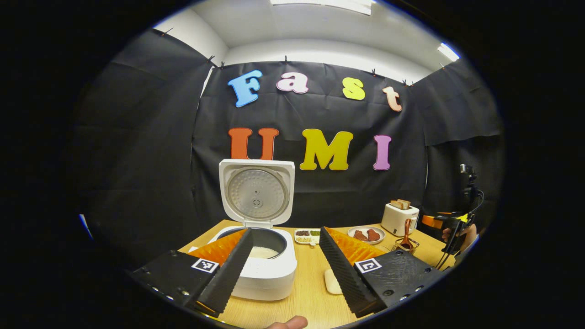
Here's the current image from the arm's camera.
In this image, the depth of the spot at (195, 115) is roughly seventy-seven centimetres.
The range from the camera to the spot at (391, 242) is forty-five centimetres.
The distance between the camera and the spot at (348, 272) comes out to six centimetres.
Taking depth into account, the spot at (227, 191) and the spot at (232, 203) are five centimetres apart.
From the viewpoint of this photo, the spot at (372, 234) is fifty-six centimetres away.
